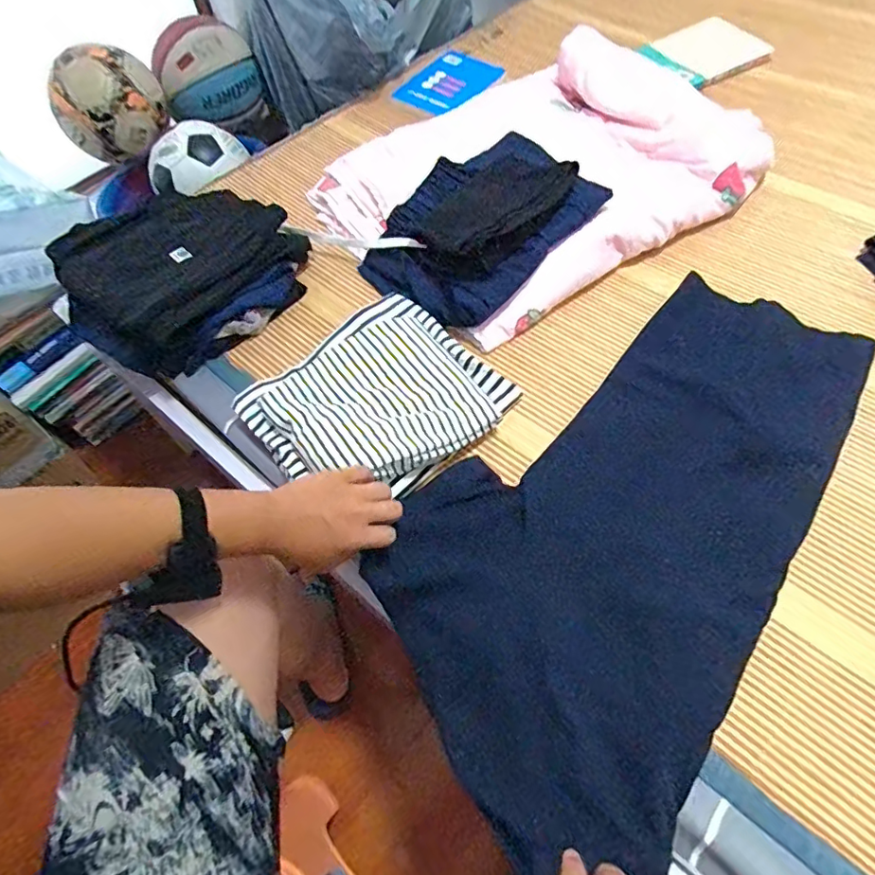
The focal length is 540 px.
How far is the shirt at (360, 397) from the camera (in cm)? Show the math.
Endpoints: (284, 476), (459, 342)
True size ≈ 26.0 cm
Size in the image = sqrt((459 - 284)^2 + (476 - 342)^2) = 220 px
Distance from the camera = focal length * true size / size in the image = 540 * 26.0 / 220 = 63.8 cm
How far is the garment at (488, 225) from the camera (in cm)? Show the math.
Endpoints: (435, 274), (574, 162)
True size ≈ 23.6 cm
Size in the image = sqrt((574 - 435)^2 + (274 - 162)^2) = 179 px
Distance from the camera = focal length * true size / size in the image = 540 * 23.6 / 179 = 71.2 cm
